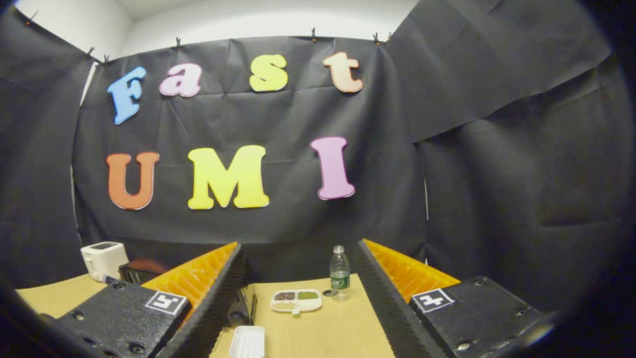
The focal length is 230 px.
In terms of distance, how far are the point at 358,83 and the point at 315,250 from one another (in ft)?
3.18

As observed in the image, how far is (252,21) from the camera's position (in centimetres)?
143.3

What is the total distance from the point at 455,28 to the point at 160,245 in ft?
5.37

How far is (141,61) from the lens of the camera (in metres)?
0.86

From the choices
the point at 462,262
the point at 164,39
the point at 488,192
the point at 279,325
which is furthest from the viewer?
the point at 164,39

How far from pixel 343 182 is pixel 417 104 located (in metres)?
0.59

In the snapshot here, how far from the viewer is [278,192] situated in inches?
38.32

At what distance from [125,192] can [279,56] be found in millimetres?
1154

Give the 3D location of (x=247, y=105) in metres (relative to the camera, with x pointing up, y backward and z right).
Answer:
(0.399, -1.010, -0.340)

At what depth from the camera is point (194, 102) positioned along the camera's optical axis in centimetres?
94.6

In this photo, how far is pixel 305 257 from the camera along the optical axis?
94.0 centimetres

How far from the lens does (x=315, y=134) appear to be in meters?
1.04

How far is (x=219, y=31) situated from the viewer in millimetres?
1378

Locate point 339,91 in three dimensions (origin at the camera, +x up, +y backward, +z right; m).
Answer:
(0.507, -1.094, 0.118)

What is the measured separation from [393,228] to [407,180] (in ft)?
0.88

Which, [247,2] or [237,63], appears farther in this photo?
[247,2]

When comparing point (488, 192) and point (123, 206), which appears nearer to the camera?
point (488, 192)

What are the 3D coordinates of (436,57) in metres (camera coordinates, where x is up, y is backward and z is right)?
(0.592, -0.783, 0.555)

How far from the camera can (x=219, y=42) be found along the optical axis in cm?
102.1

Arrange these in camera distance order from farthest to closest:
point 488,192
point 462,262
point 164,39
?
point 164,39, point 462,262, point 488,192

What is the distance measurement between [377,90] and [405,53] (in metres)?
0.31

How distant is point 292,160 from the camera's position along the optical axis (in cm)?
101.1
